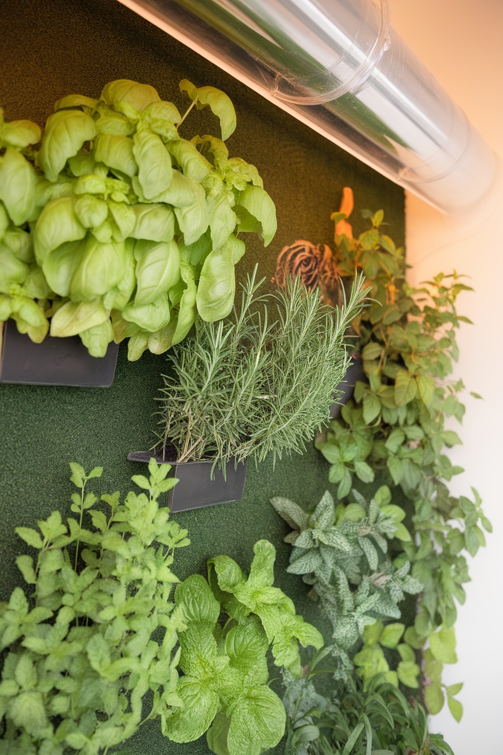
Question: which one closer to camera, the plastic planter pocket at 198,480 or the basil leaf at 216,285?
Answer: the basil leaf

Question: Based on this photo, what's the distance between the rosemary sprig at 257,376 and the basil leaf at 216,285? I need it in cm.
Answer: 10.7 cm

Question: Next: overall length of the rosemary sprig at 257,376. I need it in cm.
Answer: 24.4 cm

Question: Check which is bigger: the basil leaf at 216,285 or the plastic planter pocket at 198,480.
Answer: the plastic planter pocket

